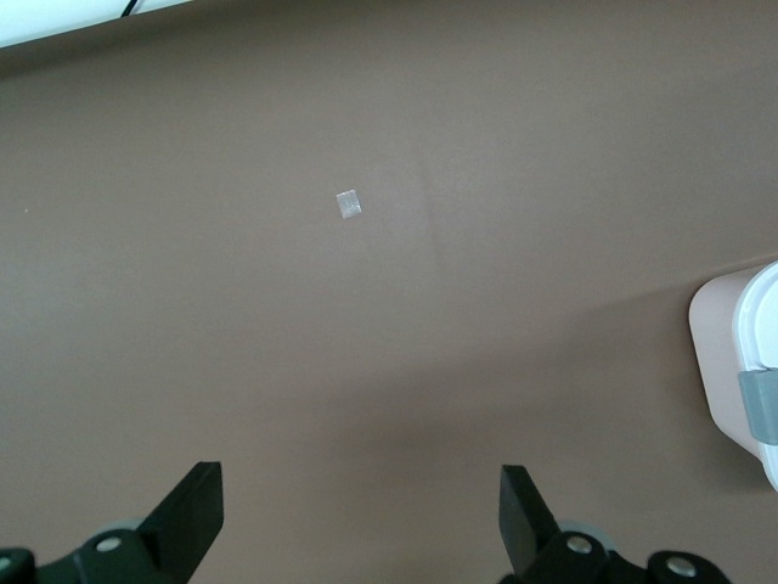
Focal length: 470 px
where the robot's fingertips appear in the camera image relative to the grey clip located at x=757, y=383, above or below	below
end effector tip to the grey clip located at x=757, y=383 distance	40.7 cm
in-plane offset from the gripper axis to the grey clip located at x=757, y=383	32.7 cm to the right and 3.4 cm down
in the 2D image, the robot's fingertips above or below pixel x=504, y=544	above
